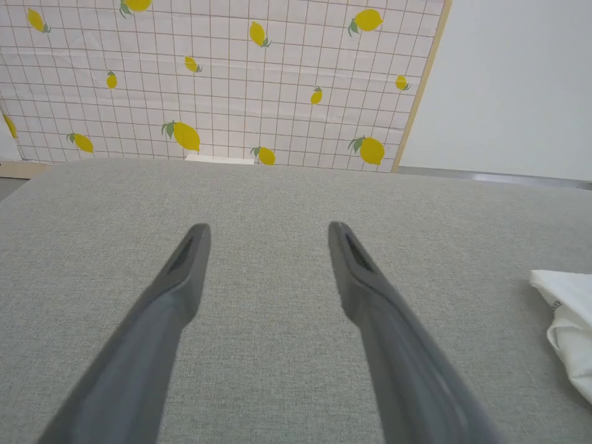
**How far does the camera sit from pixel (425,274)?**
About 29 centimetres

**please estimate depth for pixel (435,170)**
About 123 centimetres

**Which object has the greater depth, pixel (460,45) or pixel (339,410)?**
Pixel (460,45)

